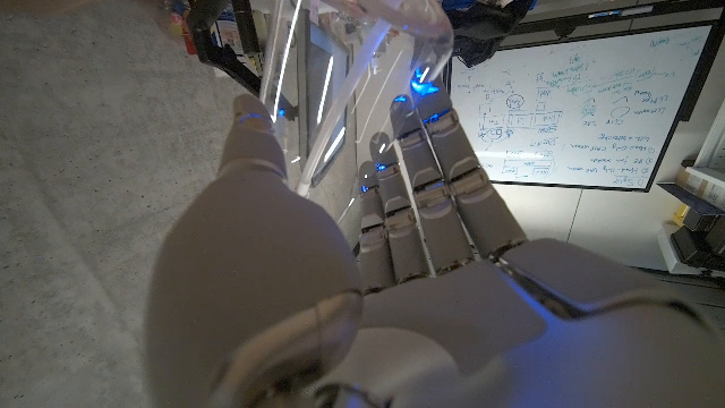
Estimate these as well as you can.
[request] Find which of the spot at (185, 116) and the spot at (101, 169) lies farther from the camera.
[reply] the spot at (185, 116)
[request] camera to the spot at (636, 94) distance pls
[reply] about 53 in
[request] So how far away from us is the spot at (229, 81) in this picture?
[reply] about 42 in
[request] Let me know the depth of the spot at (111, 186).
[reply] about 29 in
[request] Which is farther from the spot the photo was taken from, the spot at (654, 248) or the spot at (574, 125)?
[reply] the spot at (654, 248)
